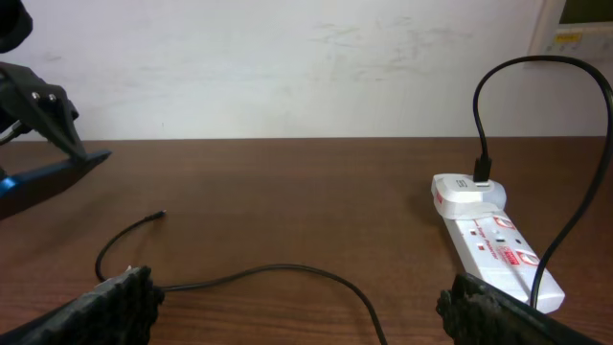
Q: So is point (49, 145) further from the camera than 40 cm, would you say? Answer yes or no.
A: yes
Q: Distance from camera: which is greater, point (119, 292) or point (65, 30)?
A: point (65, 30)
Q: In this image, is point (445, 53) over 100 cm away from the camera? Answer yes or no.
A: no
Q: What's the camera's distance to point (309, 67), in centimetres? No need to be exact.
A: around 56 cm
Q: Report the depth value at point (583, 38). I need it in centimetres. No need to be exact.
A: around 49 cm
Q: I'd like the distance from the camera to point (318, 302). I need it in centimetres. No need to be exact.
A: around 29 cm
